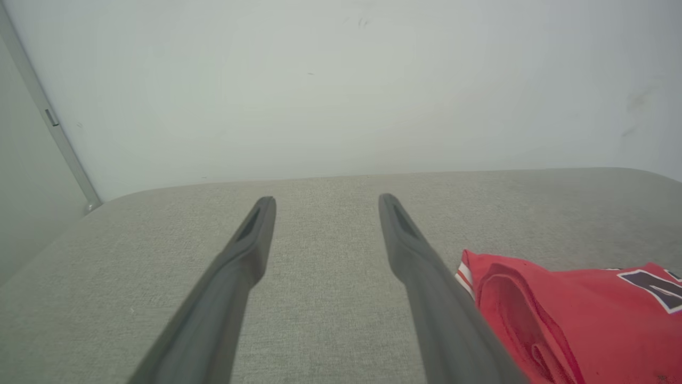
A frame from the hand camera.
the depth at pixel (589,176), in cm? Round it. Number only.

45

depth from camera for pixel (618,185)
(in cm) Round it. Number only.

42

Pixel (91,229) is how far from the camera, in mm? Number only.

361

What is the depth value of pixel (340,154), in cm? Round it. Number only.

64

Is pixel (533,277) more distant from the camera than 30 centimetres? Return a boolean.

False

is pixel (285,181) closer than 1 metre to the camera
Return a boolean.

True

